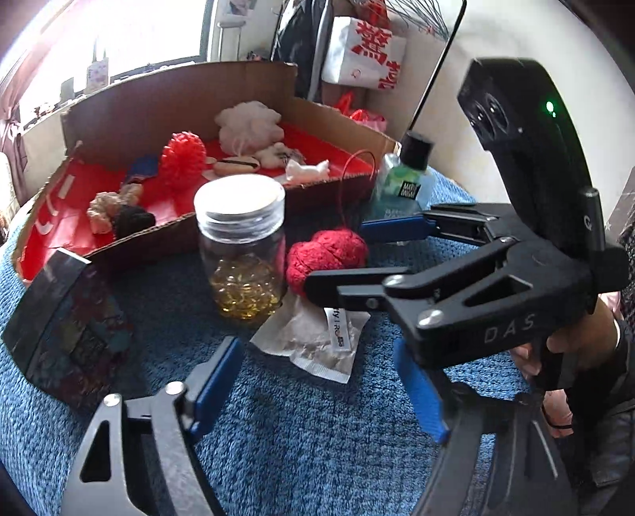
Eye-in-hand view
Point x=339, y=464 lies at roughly 9cm from the camera.
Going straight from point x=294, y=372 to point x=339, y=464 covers 6cm.
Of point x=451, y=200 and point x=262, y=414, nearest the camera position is point x=262, y=414.
